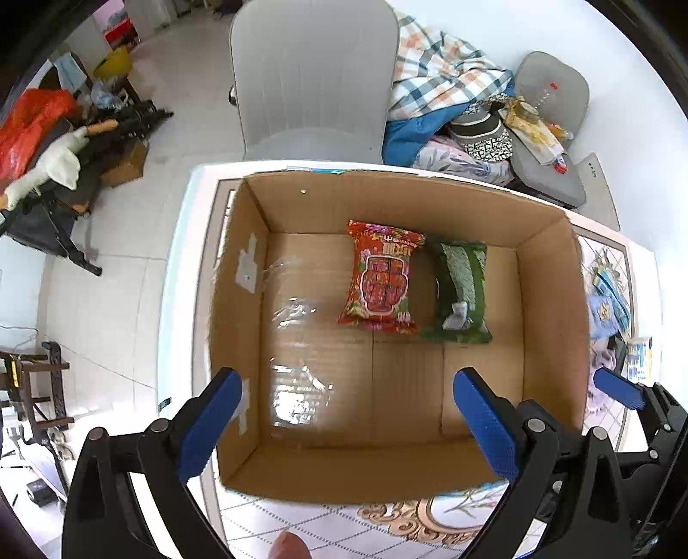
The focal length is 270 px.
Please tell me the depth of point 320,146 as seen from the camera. approx. 0.614 m
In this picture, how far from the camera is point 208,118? approx. 1.120 m
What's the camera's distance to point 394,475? approx. 0.178 m
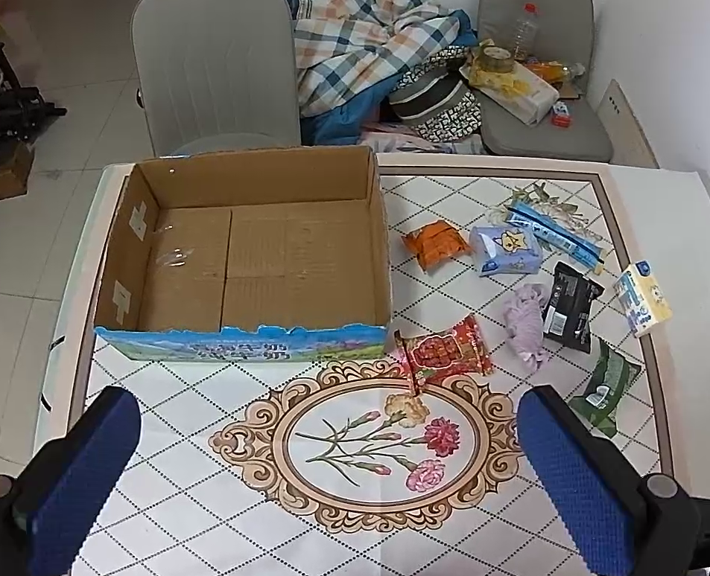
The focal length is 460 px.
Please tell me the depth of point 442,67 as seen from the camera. approx. 1.125 m
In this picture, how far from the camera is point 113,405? approx. 0.095 m
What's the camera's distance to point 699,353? approx. 0.553 m
